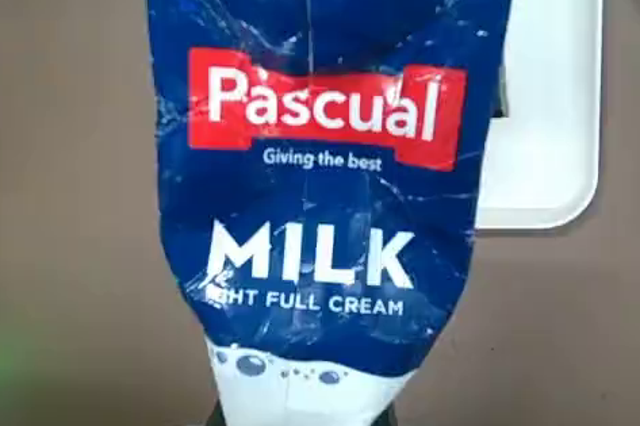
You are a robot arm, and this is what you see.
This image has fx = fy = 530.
Operator: Along the line the hand is pointing, how far ahead of the fingertips does the tray seen at (541, 167) lie? [cm] Return JSON.
Robot: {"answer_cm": 20.1}
Operator: Do we move right or left to line up with the tray seen at (541, 167)? Return JSON.
Robot: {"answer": "right"}
Operator: How far is the tray seen at (541, 167) from the tool's pointing line, up or down, in the wrist camera image? [cm] Return JSON. Use signs: + is up.
Robot: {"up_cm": 6.5}
